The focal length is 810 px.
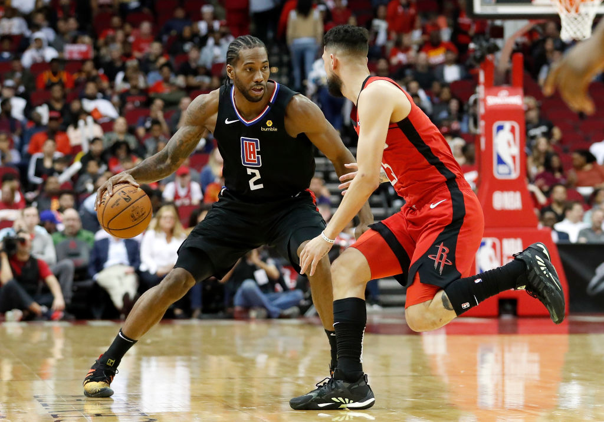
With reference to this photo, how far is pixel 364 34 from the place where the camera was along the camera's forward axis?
4.41 m

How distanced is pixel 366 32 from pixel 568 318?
6.34 meters

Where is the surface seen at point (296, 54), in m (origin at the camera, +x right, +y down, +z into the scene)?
(-0.10, -2.83, 14.54)

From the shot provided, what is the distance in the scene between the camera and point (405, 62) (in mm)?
16422

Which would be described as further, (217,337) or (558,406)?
(217,337)

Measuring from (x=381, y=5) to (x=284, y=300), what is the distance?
33.0 feet

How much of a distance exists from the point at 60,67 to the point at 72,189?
4.11 m

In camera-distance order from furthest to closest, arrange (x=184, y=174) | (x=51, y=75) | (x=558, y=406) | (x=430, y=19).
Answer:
(x=430, y=19)
(x=51, y=75)
(x=184, y=174)
(x=558, y=406)

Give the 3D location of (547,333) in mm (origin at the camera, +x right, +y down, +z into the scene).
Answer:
(2401, 1193, 7883)

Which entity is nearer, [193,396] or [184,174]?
[193,396]

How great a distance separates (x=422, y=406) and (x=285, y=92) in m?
1.99

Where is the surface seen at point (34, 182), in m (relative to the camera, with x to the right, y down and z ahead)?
(-4.14, -0.44, 12.47)

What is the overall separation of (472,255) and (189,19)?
1465cm

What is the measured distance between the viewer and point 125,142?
1215 cm

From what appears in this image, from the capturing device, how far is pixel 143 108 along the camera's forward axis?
48.0ft

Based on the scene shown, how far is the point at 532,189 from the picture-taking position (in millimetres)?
12094

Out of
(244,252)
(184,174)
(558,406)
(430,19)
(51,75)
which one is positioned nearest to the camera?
(558,406)

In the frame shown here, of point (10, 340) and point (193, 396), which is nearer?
point (193, 396)

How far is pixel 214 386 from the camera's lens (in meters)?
4.91

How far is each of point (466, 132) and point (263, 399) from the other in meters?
10.6

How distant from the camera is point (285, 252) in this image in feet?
15.7

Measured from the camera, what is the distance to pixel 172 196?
11.7m

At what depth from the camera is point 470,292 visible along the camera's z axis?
421 cm
